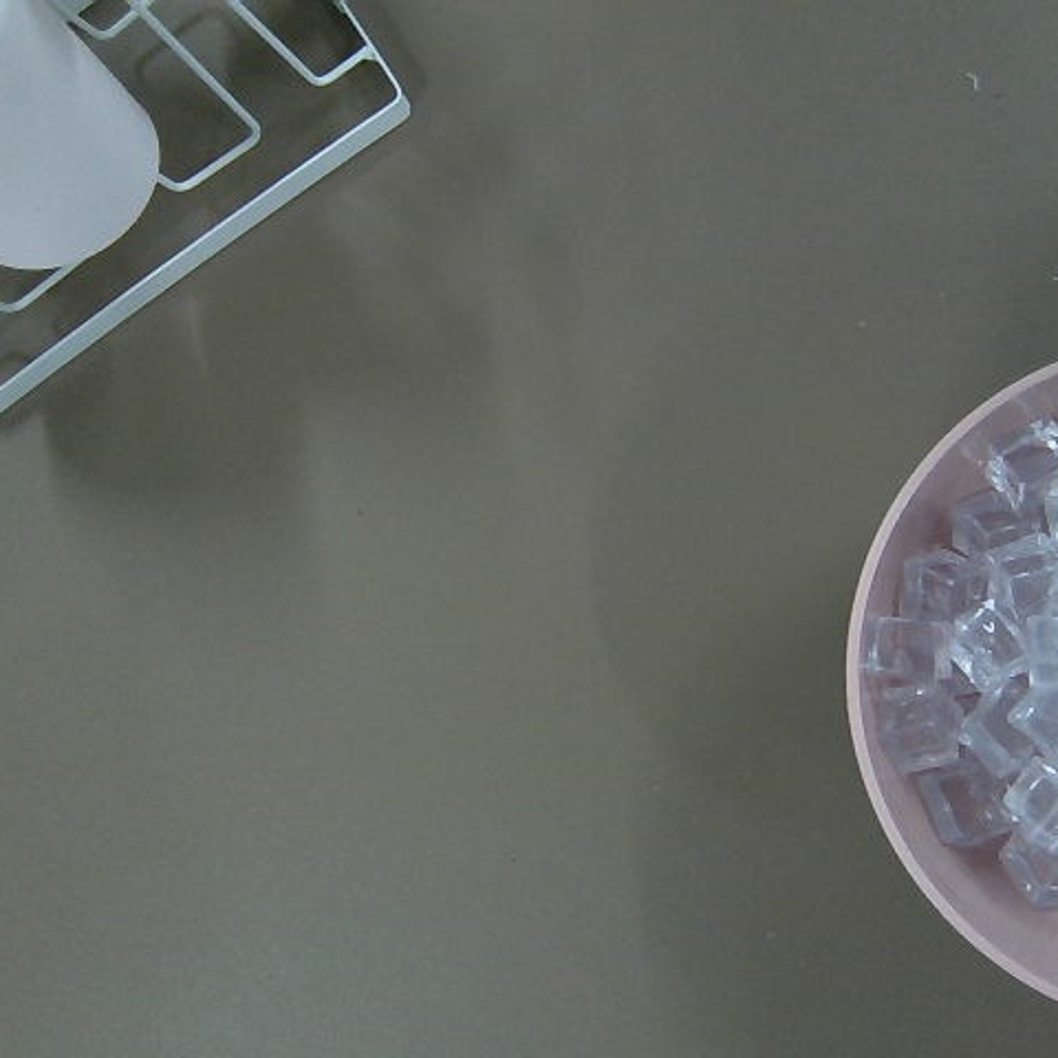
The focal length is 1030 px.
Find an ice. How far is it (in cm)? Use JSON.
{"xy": [962, 794], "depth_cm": 34.6}
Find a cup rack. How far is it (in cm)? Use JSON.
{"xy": [265, 93], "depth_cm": 43.1}
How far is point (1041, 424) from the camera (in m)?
0.34
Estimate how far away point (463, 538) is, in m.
0.41
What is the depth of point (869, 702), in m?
0.34
